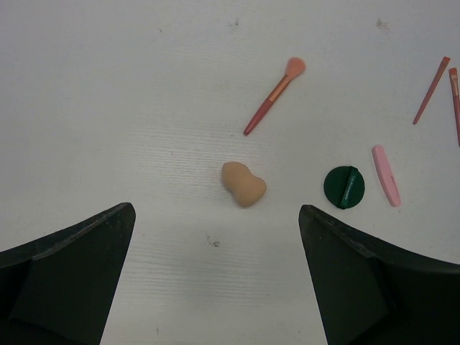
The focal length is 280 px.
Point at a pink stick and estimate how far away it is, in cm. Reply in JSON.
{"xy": [386, 184], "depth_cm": 34.3}
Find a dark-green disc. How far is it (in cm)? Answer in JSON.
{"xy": [344, 187], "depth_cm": 33.8}
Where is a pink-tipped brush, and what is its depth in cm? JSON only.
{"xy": [273, 95], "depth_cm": 33.9}
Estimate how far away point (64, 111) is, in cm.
32.8
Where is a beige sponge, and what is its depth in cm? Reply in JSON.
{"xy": [244, 184], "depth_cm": 30.4}
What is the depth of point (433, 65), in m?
0.366
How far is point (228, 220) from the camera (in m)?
0.331
